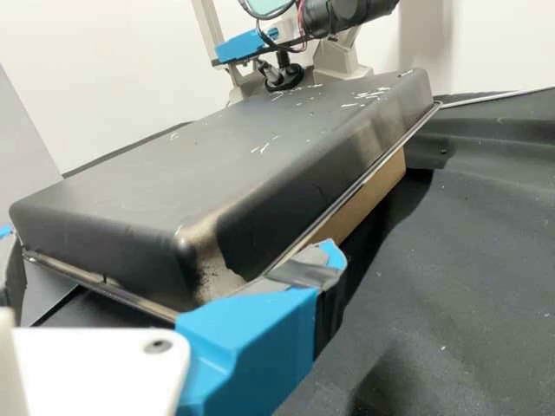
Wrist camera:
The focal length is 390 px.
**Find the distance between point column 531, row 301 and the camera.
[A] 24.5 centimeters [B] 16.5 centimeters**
A

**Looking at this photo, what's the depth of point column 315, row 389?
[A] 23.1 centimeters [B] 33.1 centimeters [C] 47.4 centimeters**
A

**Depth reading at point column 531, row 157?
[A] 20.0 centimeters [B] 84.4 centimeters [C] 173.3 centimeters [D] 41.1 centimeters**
D

